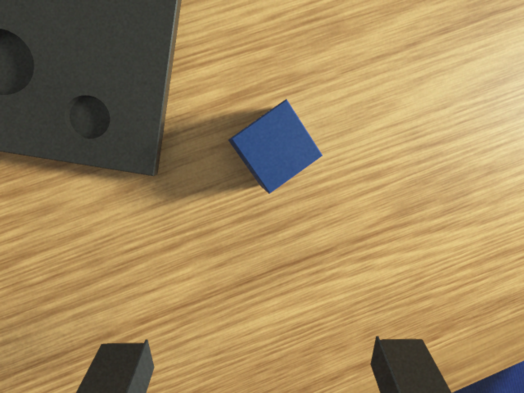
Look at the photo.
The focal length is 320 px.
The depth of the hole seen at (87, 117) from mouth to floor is 5 millimeters.
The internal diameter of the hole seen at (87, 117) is 18 millimeters.
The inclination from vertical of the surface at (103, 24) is 90 degrees.
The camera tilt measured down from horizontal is 78 degrees.
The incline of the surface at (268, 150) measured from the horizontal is 0 degrees.
